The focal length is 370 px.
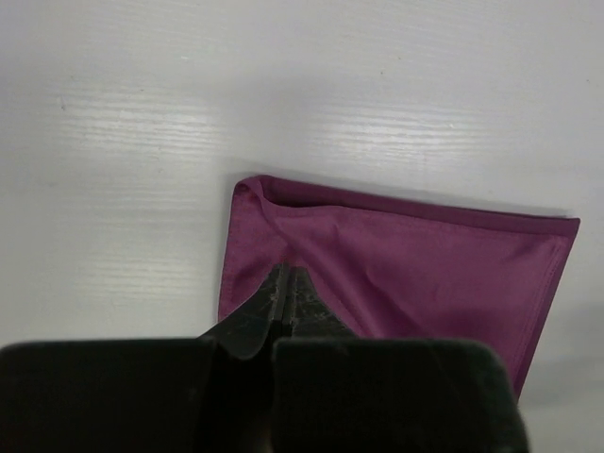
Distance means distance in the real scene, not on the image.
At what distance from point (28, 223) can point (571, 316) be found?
0.397 m

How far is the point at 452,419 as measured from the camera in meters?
0.030

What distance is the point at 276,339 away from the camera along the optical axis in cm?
7.8

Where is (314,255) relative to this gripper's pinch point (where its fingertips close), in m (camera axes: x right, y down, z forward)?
(0.013, 0.000, 0.099)

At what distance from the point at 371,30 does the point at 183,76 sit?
112 mm

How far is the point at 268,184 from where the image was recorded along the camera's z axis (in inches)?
8.99

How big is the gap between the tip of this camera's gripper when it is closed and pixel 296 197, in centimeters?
9.3

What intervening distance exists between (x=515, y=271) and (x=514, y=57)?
0.492ft

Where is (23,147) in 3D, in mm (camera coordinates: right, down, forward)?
(-156, -46, 202)

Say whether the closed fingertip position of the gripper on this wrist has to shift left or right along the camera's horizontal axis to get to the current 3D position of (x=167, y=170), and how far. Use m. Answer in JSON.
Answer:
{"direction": "left", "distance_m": 0.075}

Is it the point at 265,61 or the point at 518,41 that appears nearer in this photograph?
the point at 265,61

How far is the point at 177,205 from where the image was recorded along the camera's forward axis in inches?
8.85

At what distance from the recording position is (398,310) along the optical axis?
27.0 centimetres

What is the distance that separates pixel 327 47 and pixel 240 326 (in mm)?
184

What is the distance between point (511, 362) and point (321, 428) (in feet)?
1.092

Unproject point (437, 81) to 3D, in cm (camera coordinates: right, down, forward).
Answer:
(8.3, -9.4, 23.0)

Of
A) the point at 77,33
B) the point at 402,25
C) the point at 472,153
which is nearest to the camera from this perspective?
the point at 77,33

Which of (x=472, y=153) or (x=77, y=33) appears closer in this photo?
(x=77, y=33)

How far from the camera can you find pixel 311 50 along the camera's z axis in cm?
21.3

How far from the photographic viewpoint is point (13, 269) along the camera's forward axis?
218mm

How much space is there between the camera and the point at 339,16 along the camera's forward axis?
210 millimetres

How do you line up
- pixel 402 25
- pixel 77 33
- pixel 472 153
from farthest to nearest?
pixel 472 153 > pixel 402 25 > pixel 77 33

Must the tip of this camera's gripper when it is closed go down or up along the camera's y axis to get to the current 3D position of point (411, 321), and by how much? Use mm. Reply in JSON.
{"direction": "down", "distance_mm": 50}

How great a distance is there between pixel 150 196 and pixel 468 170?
20.7 cm

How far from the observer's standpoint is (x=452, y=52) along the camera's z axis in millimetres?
226

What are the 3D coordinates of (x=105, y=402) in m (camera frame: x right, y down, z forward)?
(-0.017, 0.015, 0.031)

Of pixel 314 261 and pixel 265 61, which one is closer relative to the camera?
pixel 265 61
